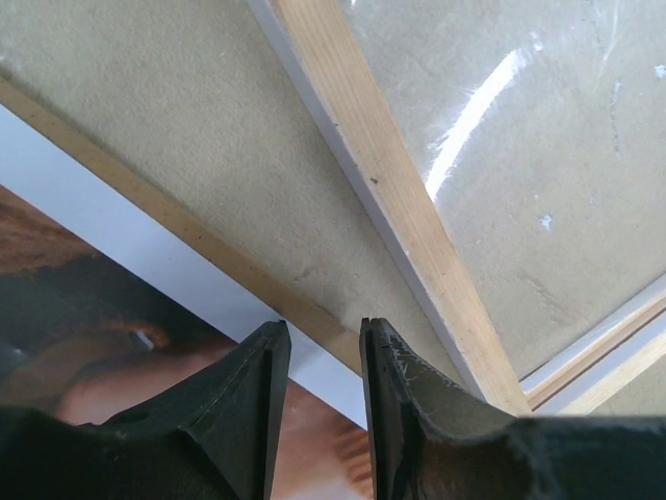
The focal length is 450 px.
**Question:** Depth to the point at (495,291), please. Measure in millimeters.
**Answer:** roughly 180 millimeters

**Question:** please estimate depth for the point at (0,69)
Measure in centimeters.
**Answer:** roughly 10.9 centimeters

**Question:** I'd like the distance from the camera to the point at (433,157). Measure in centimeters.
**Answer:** roughly 15.1 centimeters

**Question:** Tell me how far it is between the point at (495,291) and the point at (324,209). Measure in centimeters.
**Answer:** roughly 8.3 centimeters

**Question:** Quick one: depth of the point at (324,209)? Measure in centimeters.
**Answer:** roughly 14.6 centimeters

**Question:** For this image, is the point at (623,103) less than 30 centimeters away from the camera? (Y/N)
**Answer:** Y

